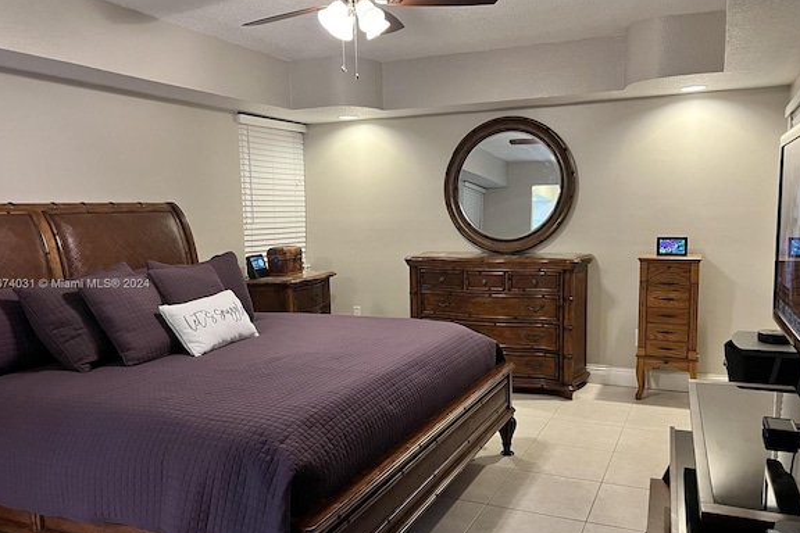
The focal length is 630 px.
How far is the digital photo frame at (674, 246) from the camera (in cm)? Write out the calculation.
Opposite edges: (656, 246), (688, 246)
Physical size ≈ 23.5 cm
Apparent size = 688 - 656 = 32 px
Distance = focal length · physical size / apparent size = 630 · 23.5 / 32 = 462.7 cm
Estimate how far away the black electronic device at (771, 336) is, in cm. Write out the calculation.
Opposite edges: (757, 337), (787, 337)
Physical size ≈ 15.3 cm
Apparent size = 787 - 757 = 30 px
Distance = focal length · physical size / apparent size = 630 · 15.3 / 30 = 321.3 cm
